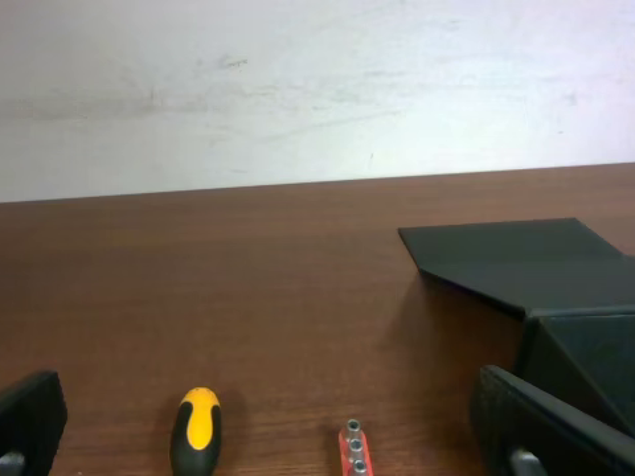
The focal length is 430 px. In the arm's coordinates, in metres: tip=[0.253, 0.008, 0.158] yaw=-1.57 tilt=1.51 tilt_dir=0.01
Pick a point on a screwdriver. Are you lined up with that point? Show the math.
Screwdriver: at (196, 434)
Going straight down, the gripper lands: below the image
Error right in the image ≈ -0.050 m
Error up in the image ≈ 0.091 m
Image right, in the arm's axes = (cos(yaw), sin(yaw)) = (cos(-1.57), sin(-1.57)) = (0.001, -1.000)
Image up, in the arm's axes = (-sin(yaw), cos(yaw)) = (1.000, 0.001)
Move = error right × image right + error up × image up = -0.050 × (0.001, -1.000) + 0.091 × (1.000, 0.001) = (0.091, 0.050) m
Target = tip + move = (0.253, 0.008) + (0.091, 0.050) = (0.344, 0.058) m
Length of the move = √(0.091² + 0.050²) = 0.104 m
Lined up (within 0.02 m)? 0.104 ≥ 0.02, so no
